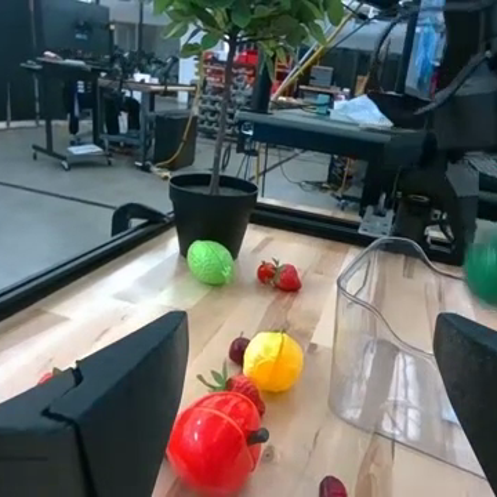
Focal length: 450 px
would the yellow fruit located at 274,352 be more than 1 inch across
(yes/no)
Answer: yes
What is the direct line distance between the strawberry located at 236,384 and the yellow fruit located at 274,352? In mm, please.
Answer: 52 millimetres
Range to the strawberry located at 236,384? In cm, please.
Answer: 32.3 centimetres
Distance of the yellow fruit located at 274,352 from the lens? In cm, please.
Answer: 36.5 centimetres
